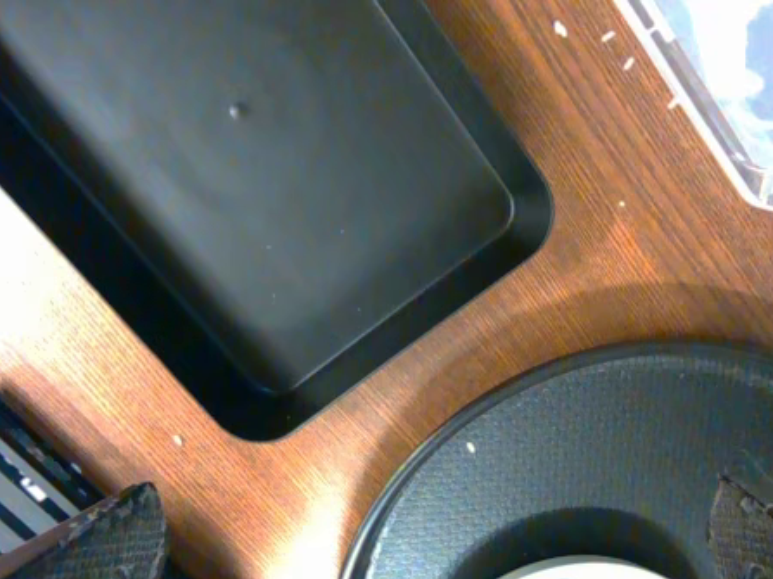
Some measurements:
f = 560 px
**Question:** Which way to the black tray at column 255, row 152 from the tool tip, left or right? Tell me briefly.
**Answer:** Left.

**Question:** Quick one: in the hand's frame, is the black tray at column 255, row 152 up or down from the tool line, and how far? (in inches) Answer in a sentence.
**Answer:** Move 0.8 inches up.

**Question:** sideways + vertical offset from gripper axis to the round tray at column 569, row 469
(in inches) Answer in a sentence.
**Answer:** Shift 2.9 inches to the right and 6.0 inches down.

